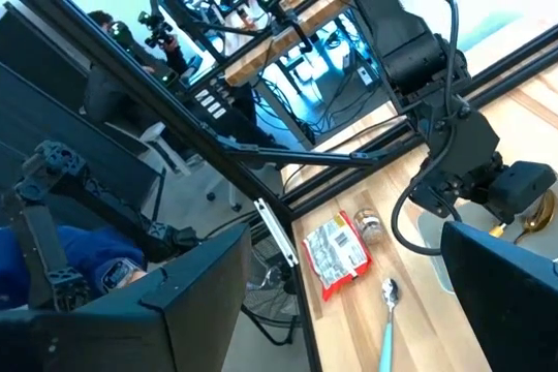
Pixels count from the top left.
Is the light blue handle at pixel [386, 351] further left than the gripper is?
Nope.
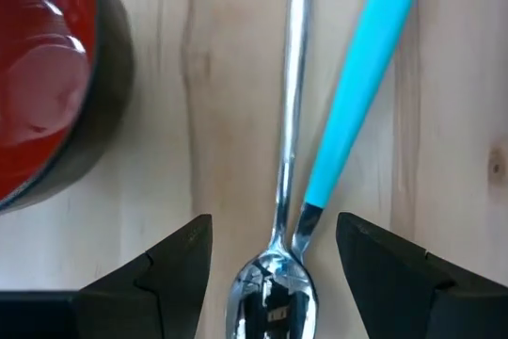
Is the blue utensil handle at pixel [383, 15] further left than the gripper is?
Nope.
